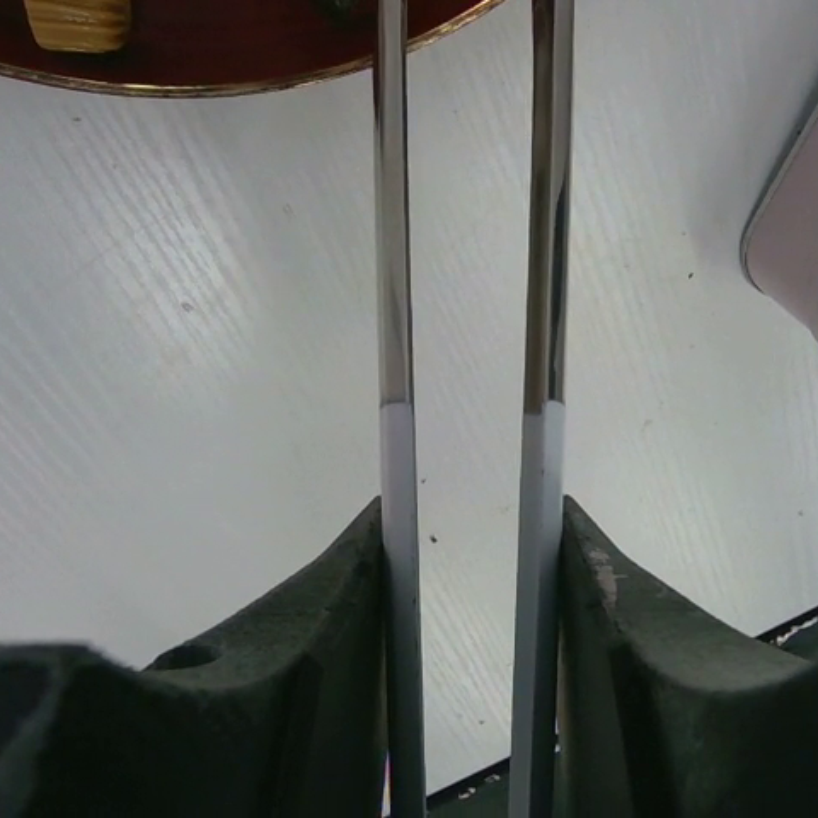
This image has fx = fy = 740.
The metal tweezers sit 11.4 cm from the camera.
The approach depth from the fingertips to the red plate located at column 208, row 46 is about 10.9 cm.
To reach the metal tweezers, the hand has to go right.
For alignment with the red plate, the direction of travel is left.
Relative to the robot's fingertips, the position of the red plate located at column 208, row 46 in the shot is higher.
